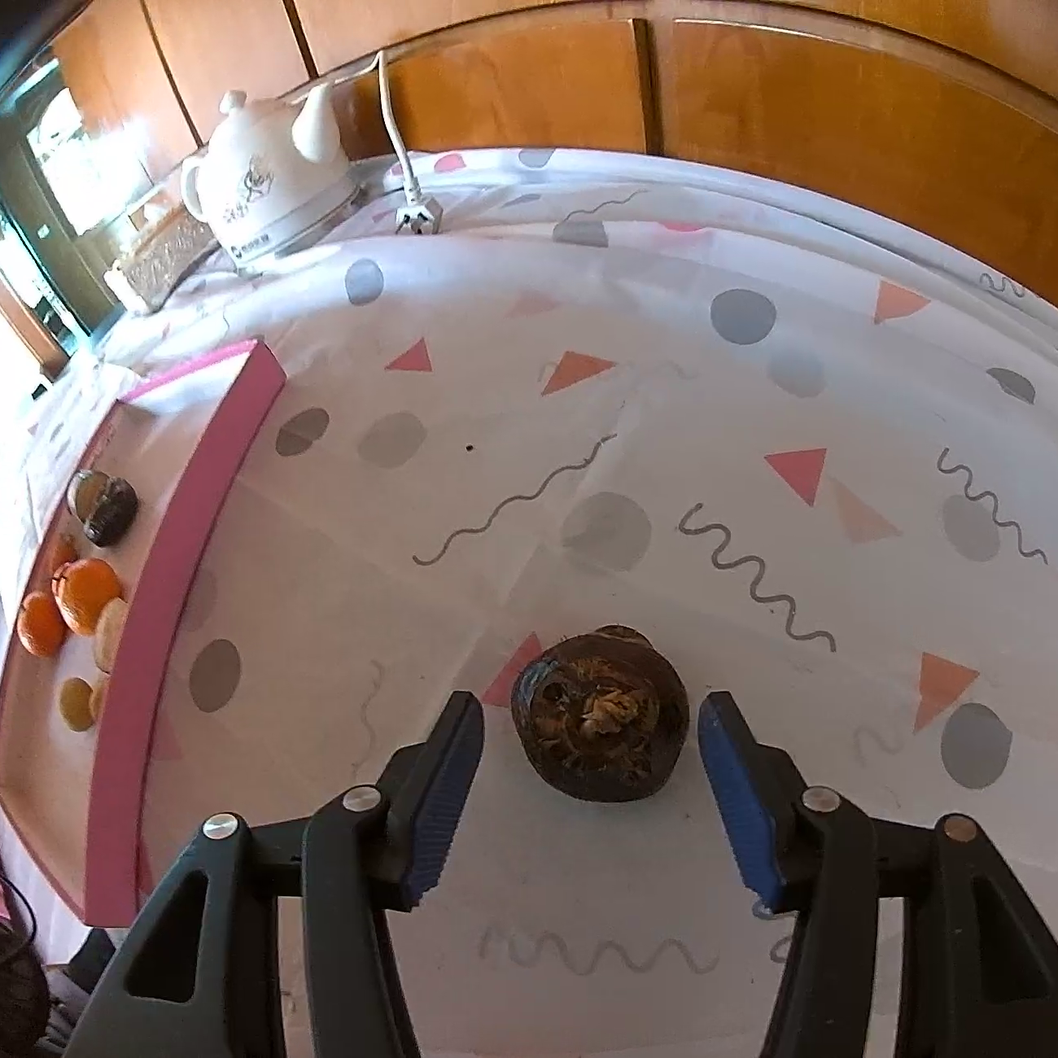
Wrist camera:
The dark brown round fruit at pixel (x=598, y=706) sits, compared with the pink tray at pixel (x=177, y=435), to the right in the photo.
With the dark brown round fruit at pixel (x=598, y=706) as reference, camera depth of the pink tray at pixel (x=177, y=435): farther.
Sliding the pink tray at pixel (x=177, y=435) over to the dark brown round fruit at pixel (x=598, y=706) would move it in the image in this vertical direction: down.
